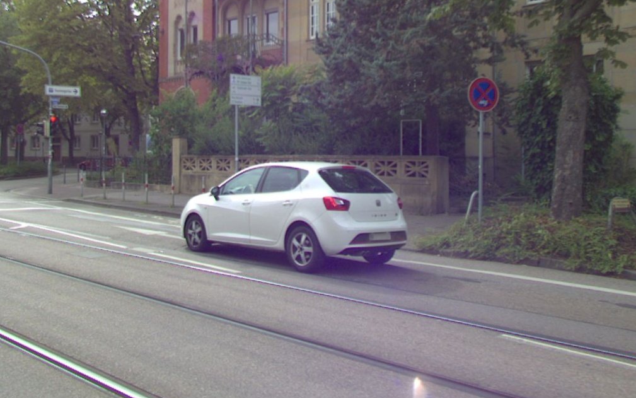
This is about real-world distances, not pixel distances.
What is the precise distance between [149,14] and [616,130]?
3021 centimetres

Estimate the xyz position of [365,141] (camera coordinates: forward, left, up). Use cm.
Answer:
(1794, -133, 159)

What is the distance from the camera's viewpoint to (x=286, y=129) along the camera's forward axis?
1990cm

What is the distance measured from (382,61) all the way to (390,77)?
1001 millimetres

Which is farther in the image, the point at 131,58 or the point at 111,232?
the point at 131,58

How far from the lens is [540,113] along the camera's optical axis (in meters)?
13.6

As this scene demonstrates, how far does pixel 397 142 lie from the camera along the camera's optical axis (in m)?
19.4

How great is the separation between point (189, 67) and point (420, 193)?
861 inches

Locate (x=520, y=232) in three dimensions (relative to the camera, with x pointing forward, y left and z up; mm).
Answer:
(10381, -3184, -491)

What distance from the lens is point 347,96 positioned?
15766mm

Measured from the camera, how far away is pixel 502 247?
34.3ft

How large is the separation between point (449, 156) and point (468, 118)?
8.42 ft

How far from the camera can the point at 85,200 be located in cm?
2078

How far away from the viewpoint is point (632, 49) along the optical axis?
18439 mm

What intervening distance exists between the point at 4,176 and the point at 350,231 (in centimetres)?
3658

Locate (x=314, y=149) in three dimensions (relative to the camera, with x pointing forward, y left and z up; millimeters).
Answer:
(18813, 128, 1435)

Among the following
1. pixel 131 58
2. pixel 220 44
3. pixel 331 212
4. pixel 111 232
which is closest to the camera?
pixel 331 212

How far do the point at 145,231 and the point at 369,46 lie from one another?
7.87m

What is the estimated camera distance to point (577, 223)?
33.2 feet

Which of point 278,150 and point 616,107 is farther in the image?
point 278,150

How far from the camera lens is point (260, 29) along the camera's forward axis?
1093 inches

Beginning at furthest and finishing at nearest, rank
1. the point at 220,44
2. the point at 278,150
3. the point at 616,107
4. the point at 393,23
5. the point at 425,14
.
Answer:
the point at 220,44 → the point at 278,150 → the point at 425,14 → the point at 393,23 → the point at 616,107

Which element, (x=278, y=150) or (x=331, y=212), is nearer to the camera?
(x=331, y=212)
